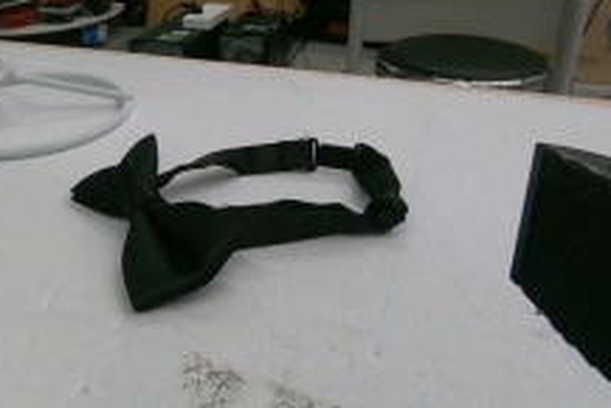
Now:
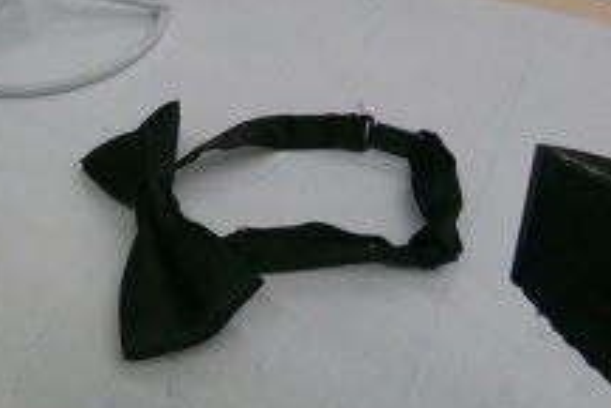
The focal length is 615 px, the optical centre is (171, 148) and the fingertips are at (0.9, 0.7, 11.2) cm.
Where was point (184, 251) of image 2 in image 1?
[175, 223]
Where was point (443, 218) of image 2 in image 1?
[387, 190]
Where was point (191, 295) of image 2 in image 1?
[187, 250]
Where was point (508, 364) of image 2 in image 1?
[463, 283]
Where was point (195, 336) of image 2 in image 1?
[196, 279]
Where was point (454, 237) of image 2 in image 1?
[400, 200]
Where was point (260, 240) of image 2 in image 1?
[240, 212]
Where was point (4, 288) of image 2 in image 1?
[10, 279]
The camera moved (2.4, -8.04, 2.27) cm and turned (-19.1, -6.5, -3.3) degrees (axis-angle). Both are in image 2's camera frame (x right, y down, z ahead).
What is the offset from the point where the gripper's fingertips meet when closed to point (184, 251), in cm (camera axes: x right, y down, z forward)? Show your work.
Match in image 1: (175, 223)
Lens distortion: small
With the camera's turn undone = (175, 223) rotated by (19.1, 6.5, 3.3) degrees = (248, 18)
Shift in y = 18 − 251 = -233 px
Pixels from centre = 18 − 148 = -130 px
Depth = (focal length × move down − pixels from centre × move ahead) ÷ shift = (615 × (-8.04) − (-130) × 2.27) ÷ (-233) = (-4944.6 − (-295.1)) ÷ (-233) = -4649.5 ÷ (-233) = 20.0 cm
Right of the camera = (x − centre x) × depth ÷ focal length = (184 − 171) × 20.0 ÷ 615 = 0.4 cm
Down from the camera = (y − centre y) × depth ÷ focal length = (251 − 148) × 20.0 ÷ 615 = 3.3 cm
Offset = (right, down, depth) − fingertips = (0.4, 3.3, 20.0) − (0.9, 0.7, 11.2) = (-0.5, 2.6, 8.8) cm
Between the fingers? no
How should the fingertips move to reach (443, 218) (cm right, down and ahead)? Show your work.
Match in image 1: (387, 190)
Lens distortion: small
With the camera's turn undone = (387, 190) rotated by (19.1, 6.5, 3.3) degrees = (481, -6)
Shift in y = -6 − 218 = -224 px
Pixels from centre = -6 − 148 = -154 px
Depth = (focal length × move down − pixels from centre × move ahead) ÷ shift = (615 × (-8.04) − (-154) × 2.27) ÷ (-224) = (-4944.6 − (-349.58)) ÷ (-224) = -4595.02 ÷ (-224) = 20.5 cm
Right of the camera = (x − centre x) × depth ÷ focal length = (443 − 171) × 20.5 ÷ 615 = 9.1 cm
Down from the camera = (y − centre y) × depth ÷ focal length = (218 − 148) × 20.5 ÷ 615 = 2.3 cm
Offset = (right, down, depth) − fingertips = (9.1, 2.3, 20.5) − (0.9, 0.7, 11.2) = (8.2, 1.6, 9.3) cm
Between the fingers? no
